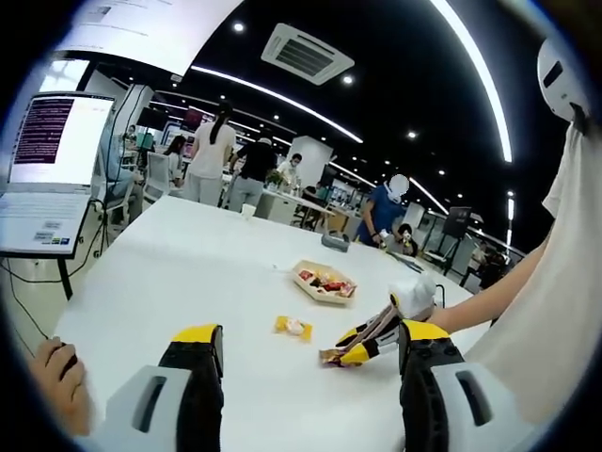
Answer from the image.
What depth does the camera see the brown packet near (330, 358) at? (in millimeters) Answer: 297 mm.
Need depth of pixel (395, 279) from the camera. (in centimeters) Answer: Maybe 97.1 cm.
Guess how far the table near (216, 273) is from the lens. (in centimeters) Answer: Roughly 44.4 cm.
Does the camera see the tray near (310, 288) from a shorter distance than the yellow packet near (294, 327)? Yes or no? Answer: No.
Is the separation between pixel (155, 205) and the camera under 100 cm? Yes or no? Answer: Yes.
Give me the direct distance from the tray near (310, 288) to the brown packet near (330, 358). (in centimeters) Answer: The distance is about 22.1 cm.
